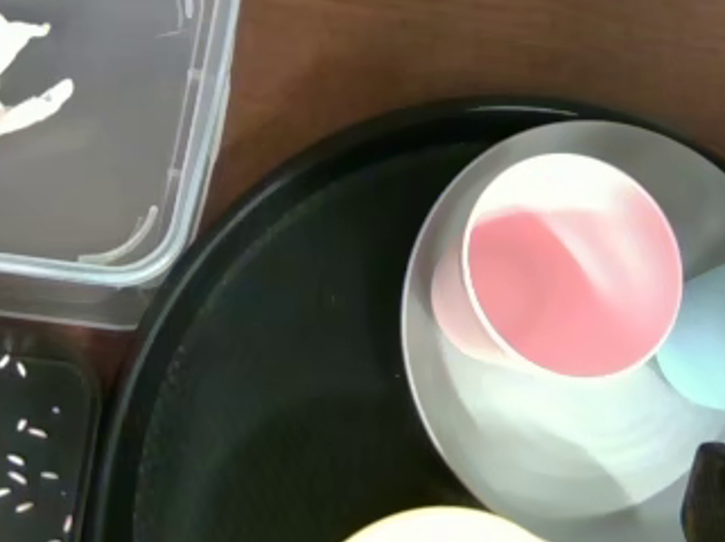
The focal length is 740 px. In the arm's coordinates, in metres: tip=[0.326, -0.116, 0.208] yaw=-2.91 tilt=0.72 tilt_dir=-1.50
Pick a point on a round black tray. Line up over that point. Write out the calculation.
Round black tray: pixel (267, 443)
Going straight down, the gripper lands at: (254, 438)
Error right in the picture ~ 0.005 m
Error up in the picture ~ -0.001 m
Picture right, in the arm's axes = (cos(yaw), sin(yaw)) = (cos(-2.91), sin(-2.91)) = (-0.973, -0.230)
Picture up, in the arm's axes = (-sin(yaw), cos(yaw)) = (0.230, -0.973)
Move = error right * picture right + error up * picture up = 0.005 * (-0.973, -0.230) + (-0.001) * (0.230, -0.973) = (-0.005, 0.000) m
Goal = tip + move = (0.326, -0.116) + (-0.005, 0.000) = (0.321, -0.116) m
Distance to move = sqrt((-0.005)**2 + 0.000**2) = 0.005 m
Already lined up (within 0.02 m)? 0.005 < 0.02, so yes
